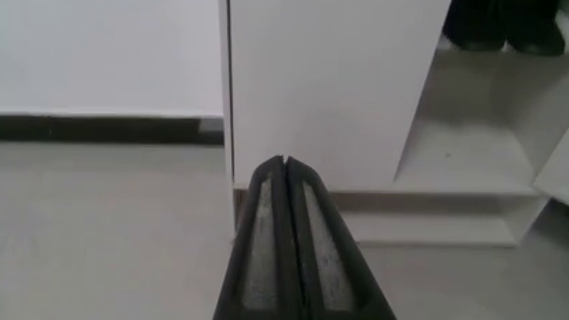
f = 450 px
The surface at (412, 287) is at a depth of 0.838 m.
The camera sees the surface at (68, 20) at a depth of 0.859 m.
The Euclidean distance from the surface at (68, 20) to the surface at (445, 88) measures 0.775 m.
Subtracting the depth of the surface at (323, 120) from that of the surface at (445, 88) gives 0.324 m.
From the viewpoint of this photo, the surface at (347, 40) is 0.594 m away.
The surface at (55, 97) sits 0.966 m from the camera.
